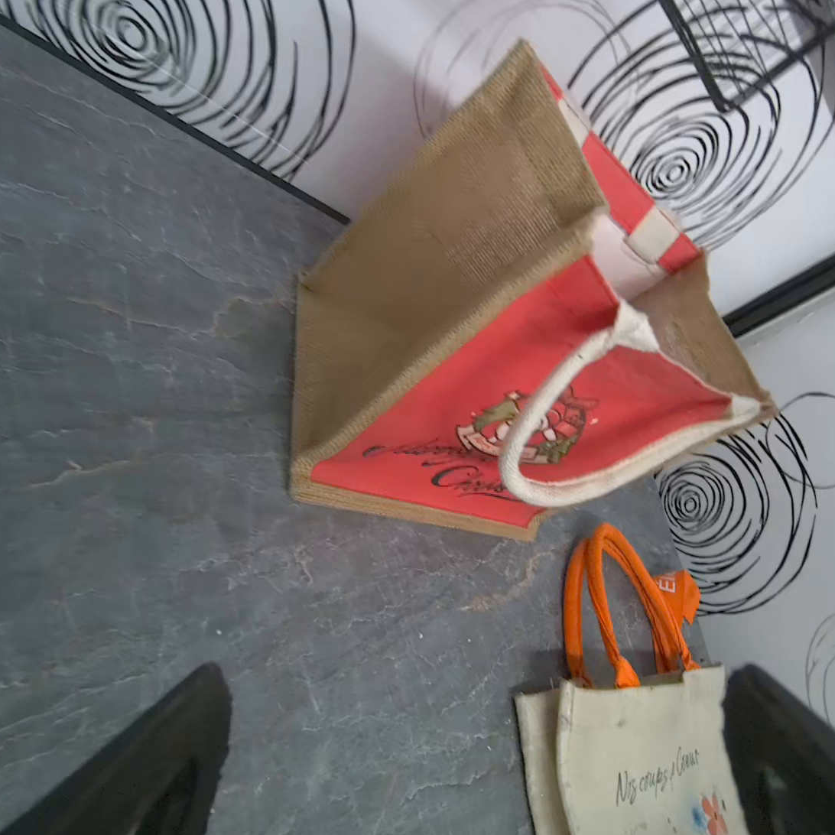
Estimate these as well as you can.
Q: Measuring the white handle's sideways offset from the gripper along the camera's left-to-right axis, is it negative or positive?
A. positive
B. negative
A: A. positive
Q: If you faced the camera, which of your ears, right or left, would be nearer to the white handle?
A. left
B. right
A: A. left
